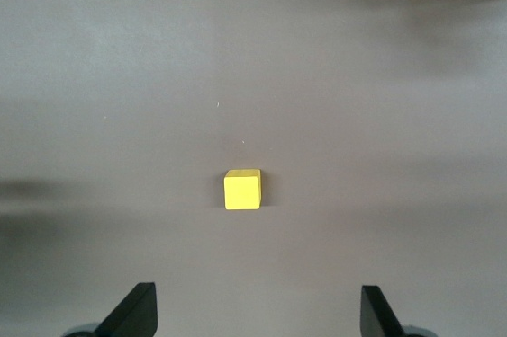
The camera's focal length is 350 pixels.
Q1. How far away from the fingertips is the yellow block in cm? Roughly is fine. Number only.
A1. 34

